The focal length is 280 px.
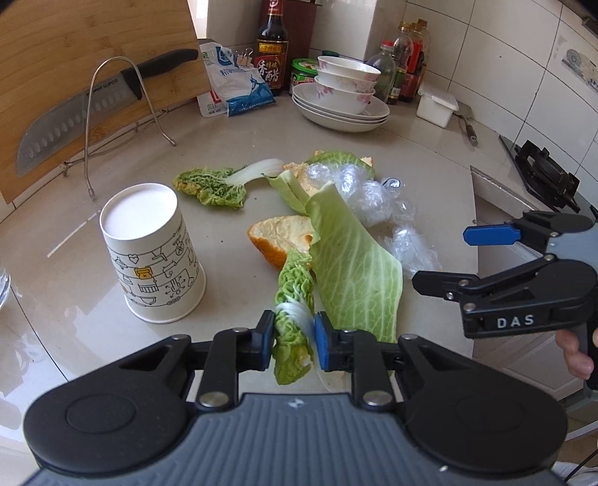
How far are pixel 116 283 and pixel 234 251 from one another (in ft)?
0.366

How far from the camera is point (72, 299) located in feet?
0.601

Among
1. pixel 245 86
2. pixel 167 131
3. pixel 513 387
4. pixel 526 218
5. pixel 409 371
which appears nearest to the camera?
pixel 513 387

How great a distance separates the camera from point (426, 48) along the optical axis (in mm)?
675

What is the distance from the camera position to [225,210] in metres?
0.279

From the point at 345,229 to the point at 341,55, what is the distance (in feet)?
1.811

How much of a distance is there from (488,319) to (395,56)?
0.693 metres

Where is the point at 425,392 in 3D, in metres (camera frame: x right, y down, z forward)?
(0.032, 0.035, 0.058)

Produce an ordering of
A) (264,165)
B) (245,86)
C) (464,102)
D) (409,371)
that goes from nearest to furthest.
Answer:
(409,371) < (264,165) < (245,86) < (464,102)

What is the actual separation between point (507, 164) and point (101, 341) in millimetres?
863

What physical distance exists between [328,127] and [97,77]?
1.183 ft

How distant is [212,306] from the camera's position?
20.6cm

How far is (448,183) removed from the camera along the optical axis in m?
0.396

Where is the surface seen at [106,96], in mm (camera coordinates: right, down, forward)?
(-229, -187, 238)

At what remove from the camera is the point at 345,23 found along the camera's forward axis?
18.99 inches

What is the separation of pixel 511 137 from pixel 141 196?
1169 mm

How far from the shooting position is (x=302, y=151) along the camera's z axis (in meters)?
0.380

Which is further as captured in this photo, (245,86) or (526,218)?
(245,86)

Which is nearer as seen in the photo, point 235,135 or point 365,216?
point 365,216

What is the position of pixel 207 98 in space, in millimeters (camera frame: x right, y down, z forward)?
(-159, -273, 424)

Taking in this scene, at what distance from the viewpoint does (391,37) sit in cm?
55.8

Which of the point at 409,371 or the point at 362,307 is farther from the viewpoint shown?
the point at 362,307

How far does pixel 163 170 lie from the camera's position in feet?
1.028
